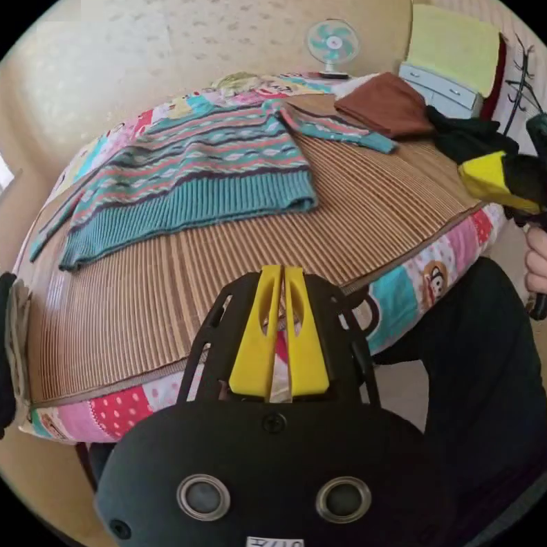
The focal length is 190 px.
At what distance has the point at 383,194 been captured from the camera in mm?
317

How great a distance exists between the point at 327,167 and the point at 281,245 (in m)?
0.230

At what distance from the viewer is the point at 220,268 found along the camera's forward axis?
270 mm

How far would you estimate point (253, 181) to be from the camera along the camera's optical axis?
326mm

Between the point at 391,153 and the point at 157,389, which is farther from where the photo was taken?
the point at 391,153

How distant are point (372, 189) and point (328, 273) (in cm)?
21.6

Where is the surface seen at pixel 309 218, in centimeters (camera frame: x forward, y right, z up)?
(30.0, 5.7, 8.8)

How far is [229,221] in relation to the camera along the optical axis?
31.2 centimetres

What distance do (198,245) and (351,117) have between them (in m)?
0.665

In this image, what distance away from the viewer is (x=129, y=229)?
1.068 ft

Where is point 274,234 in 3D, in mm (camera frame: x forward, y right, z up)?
(288, 2, 58)

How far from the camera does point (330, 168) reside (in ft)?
1.206

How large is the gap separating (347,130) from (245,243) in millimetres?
458

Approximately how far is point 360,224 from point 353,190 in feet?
0.290

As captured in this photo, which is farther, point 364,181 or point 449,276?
point 364,181

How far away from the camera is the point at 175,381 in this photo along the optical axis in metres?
0.203

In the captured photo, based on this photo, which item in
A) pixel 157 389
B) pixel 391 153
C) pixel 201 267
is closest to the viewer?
pixel 157 389

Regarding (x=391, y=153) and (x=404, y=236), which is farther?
(x=391, y=153)

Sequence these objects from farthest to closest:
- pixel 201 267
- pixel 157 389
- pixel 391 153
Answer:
pixel 391 153 → pixel 201 267 → pixel 157 389

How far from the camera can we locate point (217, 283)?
26.0 cm

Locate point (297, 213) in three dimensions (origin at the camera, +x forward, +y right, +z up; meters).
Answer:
(0.307, 0.038, 0.097)

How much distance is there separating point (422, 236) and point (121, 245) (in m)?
0.550

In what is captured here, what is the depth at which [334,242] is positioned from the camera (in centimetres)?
27.2
